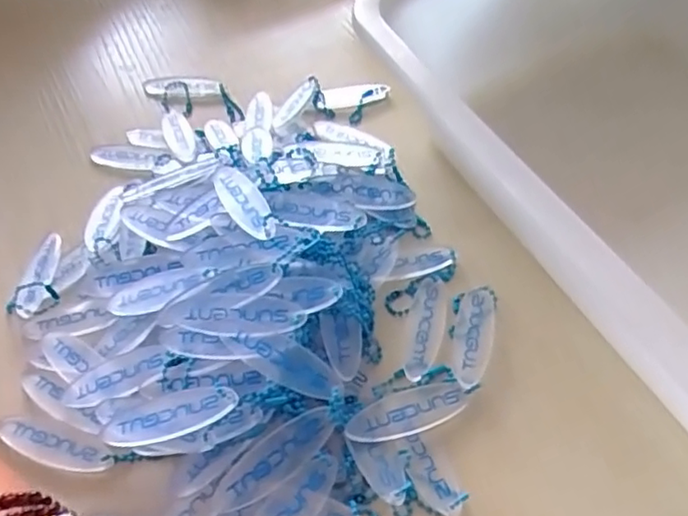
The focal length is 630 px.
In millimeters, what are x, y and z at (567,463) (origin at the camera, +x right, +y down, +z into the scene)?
(88, 81, 246)

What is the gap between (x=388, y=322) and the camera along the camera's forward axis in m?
0.299

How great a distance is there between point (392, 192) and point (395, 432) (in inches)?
5.19

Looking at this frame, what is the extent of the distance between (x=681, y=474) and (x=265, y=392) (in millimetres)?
165

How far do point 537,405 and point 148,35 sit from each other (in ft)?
1.305

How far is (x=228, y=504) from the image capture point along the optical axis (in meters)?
0.234

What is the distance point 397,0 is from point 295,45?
0.138 m

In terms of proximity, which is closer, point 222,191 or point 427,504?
point 427,504

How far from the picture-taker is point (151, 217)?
32.2 cm

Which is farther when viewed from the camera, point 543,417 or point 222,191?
point 222,191

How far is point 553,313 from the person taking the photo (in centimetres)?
28.9

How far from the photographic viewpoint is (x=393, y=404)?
0.262 meters

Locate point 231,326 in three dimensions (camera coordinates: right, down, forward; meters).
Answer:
(-0.046, 0.028, 0.258)

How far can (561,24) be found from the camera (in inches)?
15.35

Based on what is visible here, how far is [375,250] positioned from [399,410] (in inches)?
3.39

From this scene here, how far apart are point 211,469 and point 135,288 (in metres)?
0.097

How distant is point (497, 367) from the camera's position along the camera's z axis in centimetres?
27.5

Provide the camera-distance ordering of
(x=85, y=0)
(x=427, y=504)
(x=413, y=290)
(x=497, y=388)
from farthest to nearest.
(x=85, y=0) > (x=413, y=290) > (x=497, y=388) > (x=427, y=504)

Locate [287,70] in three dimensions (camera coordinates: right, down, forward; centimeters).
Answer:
(-4.1, -13.5, 46.3)

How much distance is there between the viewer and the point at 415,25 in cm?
35.4

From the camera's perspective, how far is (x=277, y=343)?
0.841ft

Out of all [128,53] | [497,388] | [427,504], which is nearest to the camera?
[427,504]

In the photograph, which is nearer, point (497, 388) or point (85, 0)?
point (497, 388)
